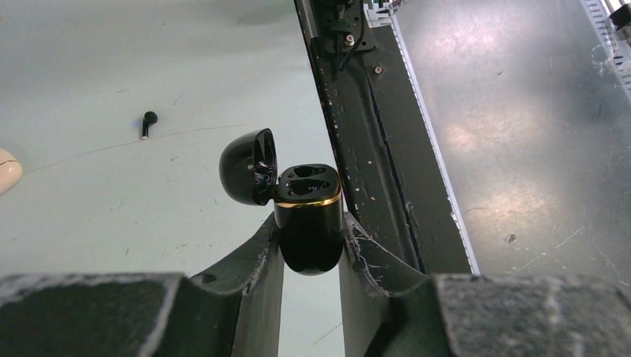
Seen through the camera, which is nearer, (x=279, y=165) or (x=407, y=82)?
(x=279, y=165)

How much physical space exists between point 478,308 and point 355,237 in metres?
0.079

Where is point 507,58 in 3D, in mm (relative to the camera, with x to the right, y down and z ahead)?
(281, -178, 470)

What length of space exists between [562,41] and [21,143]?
740 millimetres

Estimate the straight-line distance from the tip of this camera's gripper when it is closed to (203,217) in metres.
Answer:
0.239

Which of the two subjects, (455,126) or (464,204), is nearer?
(464,204)

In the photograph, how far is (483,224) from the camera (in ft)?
1.295

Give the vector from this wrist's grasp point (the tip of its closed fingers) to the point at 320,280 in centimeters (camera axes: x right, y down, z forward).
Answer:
(0.4, 9.3, 20.4)

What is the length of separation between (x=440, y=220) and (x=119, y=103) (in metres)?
0.405

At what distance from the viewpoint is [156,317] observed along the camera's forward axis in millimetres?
37

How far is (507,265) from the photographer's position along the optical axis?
38.5 centimetres

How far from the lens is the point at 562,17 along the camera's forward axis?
507mm

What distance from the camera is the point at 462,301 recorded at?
1.27 inches

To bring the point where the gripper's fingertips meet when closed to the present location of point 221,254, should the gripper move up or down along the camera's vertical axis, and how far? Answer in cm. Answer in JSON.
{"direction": "down", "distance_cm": 6.3}

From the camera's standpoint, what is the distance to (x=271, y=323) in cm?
10.1

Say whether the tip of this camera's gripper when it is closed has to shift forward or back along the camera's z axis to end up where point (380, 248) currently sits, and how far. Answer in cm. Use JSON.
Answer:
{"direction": "back", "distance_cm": 4.9}

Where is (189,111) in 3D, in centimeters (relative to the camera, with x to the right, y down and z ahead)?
(-15.3, -8.0, 38.1)

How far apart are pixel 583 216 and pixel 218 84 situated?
50.3 centimetres

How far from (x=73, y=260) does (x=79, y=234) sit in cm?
2.6

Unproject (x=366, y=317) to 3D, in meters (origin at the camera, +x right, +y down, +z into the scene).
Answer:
(0.010, 0.029, 0.067)

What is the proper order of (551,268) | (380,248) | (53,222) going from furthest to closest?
1. (551,268)
2. (53,222)
3. (380,248)

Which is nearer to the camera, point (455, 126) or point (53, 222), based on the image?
point (53, 222)

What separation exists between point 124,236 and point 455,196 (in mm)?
383

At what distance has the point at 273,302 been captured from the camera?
106mm

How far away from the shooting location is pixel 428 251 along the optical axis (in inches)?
14.72

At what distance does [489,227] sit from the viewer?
1.296ft

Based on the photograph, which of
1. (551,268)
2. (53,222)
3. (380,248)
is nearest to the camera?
(380,248)
